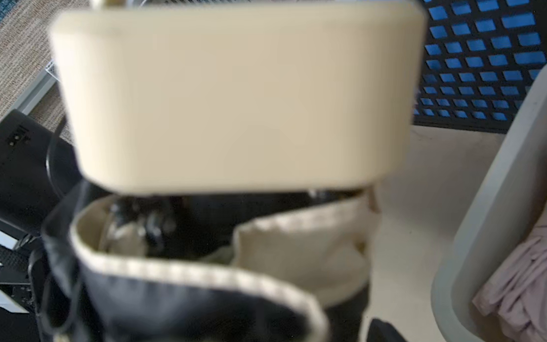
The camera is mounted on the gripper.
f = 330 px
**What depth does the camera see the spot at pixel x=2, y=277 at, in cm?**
24 cm.

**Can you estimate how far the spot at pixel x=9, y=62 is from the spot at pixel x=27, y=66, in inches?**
1 in.

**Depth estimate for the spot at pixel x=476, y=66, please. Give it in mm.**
338 mm.

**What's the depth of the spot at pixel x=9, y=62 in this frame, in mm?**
599 mm.

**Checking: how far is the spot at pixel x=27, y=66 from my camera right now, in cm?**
62 cm.

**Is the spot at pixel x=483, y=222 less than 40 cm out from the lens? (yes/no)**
Yes.

